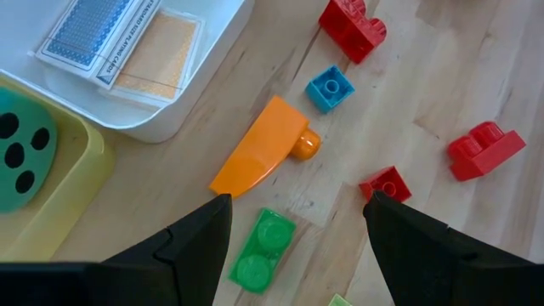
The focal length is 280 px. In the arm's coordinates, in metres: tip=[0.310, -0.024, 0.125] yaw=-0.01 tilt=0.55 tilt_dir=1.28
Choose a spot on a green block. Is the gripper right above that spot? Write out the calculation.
Green block: at (273, 232)
Going straight down, the gripper lands at: (260, 205)
Gap right in the picture ≈ 0.006 m
Gap up in the picture ≈ -0.021 m
Picture right, in the arm's axes = (cos(yaw), sin(yaw)) = (cos(-0.01), sin(-0.01)) = (1.000, -0.010)
Picture up, in the arm's axes = (-sin(yaw), cos(yaw)) = (0.010, 1.000)
Move = gap right * picture right + gap up * picture up = 0.006 * (1.000, -0.010) + (-0.021) * (0.010, 1.000) = (0.006, -0.021) m
New position = tip + move = (0.310, -0.024) + (0.006, -0.021) = (0.316, -0.045) m
Distance to move = sqrt(0.006^2 + (-0.021)^2) = 0.022 m
Lined up (within 0.02 m)? 0.022 >= 0.02, so no
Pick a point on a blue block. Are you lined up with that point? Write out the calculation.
Blue block: at (329, 88)
Going straight down, the gripper lands at: (260, 205)
Gap right in the picture ≈ 0.063 m
Gap up in the picture ≈ 0.110 m
Picture right, in the arm's axes = (cos(yaw), sin(yaw)) = (cos(-0.01), sin(-0.01)) = (1.000, -0.010)
Picture up, in the arm's axes = (-sin(yaw), cos(yaw)) = (0.010, 1.000)
Move = gap right * picture right + gap up * picture up = 0.063 * (1.000, -0.010) + 0.110 * (0.010, 1.000) = (0.064, 0.109) m
New position = tip + move = (0.310, -0.024) + (0.064, 0.109) = (0.374, 0.085) m
Distance to move = sqrt(0.064^2 + 0.109^2) = 0.126 m
Lined up (within 0.02 m)? 0.126 >= 0.02, so no
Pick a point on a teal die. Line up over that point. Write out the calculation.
Teal die: at (27, 123)
Going straight down, the gripper lands at: (260, 205)
Gap right in the picture ≈ -0.166 m
Gap up in the picture ≈ 0.053 m
Picture right, in the arm's axes = (cos(yaw), sin(yaw)) = (cos(-0.01), sin(-0.01)) = (1.000, -0.010)
Picture up, in the arm's axes = (-sin(yaw), cos(yaw)) = (0.010, 1.000)
Move = gap right * picture right + gap up * picture up = -0.166 * (1.000, -0.010) + 0.053 * (0.010, 1.000) = (-0.165, 0.055) m
New position = tip + move = (0.310, -0.024) + (-0.165, 0.055) = (0.145, 0.031) m
Distance to move = sqrt((-0.165)^2 + 0.055^2) = 0.174 m
Already lined up (within 0.02 m)? 0.174 >= 0.02, so no
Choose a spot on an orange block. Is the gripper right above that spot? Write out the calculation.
Orange block: at (278, 137)
Going straight down, the gripper lands at: (260, 205)
Gap right in the picture ≈ 0.011 m
Gap up in the picture ≈ 0.055 m
Picture right, in the arm's axes = (cos(yaw), sin(yaw)) = (cos(-0.01), sin(-0.01)) = (1.000, -0.010)
Picture up, in the arm's axes = (-sin(yaw), cos(yaw)) = (0.010, 1.000)
Move = gap right * picture right + gap up * picture up = 0.011 * (1.000, -0.010) + 0.055 * (0.010, 1.000) = (0.012, 0.055) m
New position = tip + move = (0.310, -0.024) + (0.012, 0.055) = (0.322, 0.031) m
Distance to move = sqrt(0.012^2 + 0.055^2) = 0.056 m
Lined up (within 0.02 m)? 0.056 >= 0.02, so no
